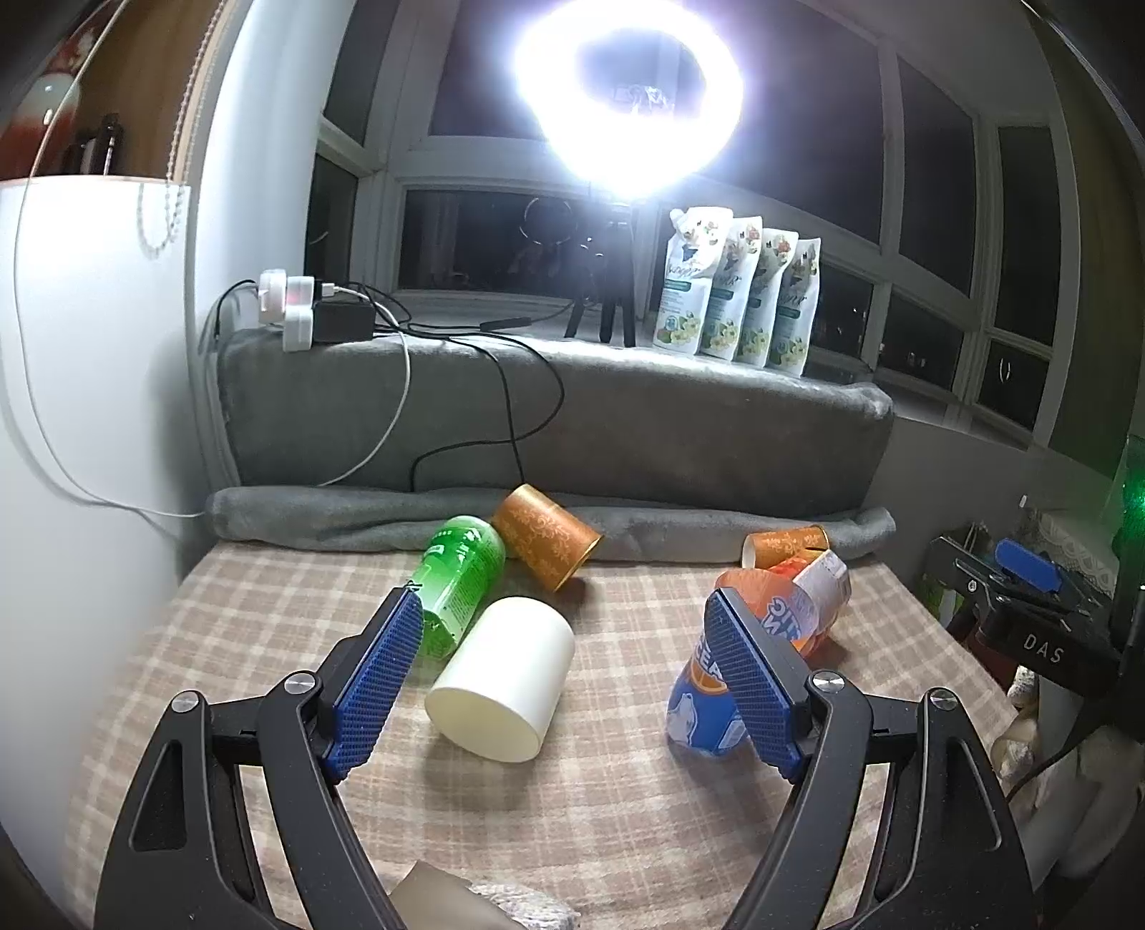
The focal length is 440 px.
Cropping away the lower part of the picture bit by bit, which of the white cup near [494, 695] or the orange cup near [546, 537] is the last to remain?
the orange cup
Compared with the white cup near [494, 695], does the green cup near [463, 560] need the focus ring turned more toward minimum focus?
no
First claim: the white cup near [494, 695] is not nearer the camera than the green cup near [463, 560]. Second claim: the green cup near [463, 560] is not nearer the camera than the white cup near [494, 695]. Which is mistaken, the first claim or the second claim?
the first claim
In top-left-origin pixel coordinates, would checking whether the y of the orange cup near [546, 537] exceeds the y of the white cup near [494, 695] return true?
no
